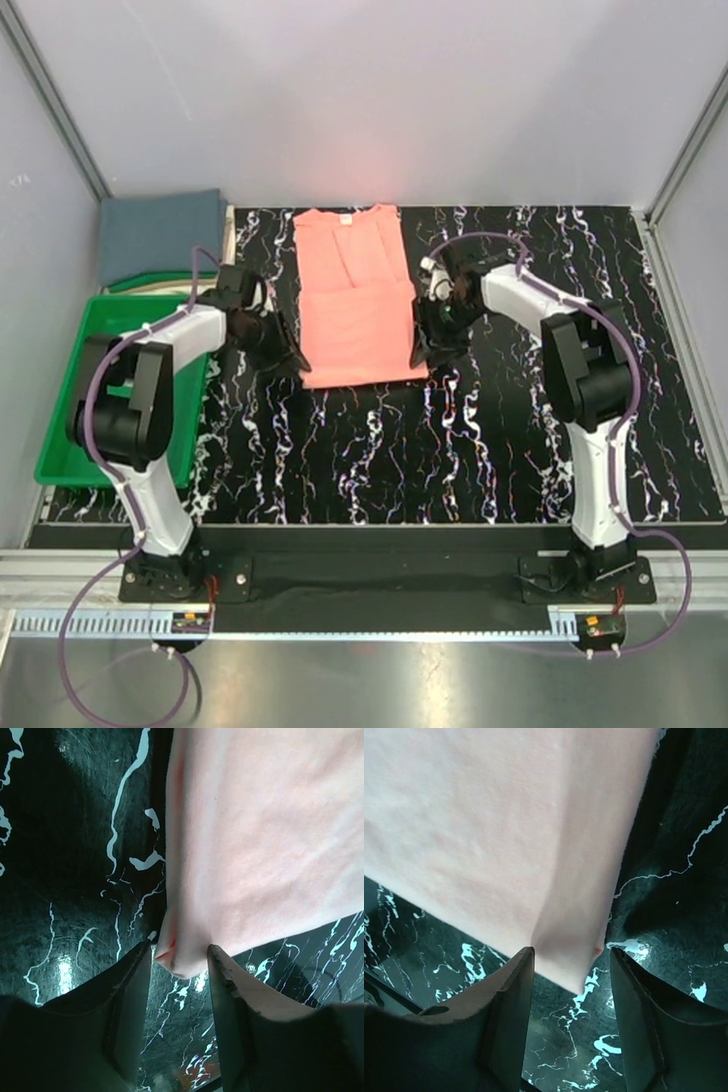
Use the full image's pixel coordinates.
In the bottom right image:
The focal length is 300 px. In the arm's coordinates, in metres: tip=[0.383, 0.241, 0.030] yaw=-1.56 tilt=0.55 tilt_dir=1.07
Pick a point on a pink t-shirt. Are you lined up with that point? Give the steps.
Pink t-shirt: at (482, 827)
Where the gripper would land: (570, 952)
Gap right in the picture: about -0.044 m
Gap up in the picture: about 0.056 m
Picture right, in the arm's axes = (cos(yaw), sin(yaw)) = (cos(-1.56), sin(-1.56)) = (0.011, -1.000)
Picture up, in the arm's axes = (-sin(yaw), cos(yaw)) = (1.000, 0.011)
Move = gap right * picture right + gap up * picture up = -0.044 * (0.011, -1.000) + 0.056 * (1.000, 0.011) = (0.056, 0.045) m
New position = tip + move = (0.383, 0.241) + (0.056, 0.045) = (0.439, 0.286) m
Distance to move = sqrt(0.056^2 + 0.045^2) = 0.072 m
Lined up (within 0.02 m)? 0.072 >= 0.02, so no
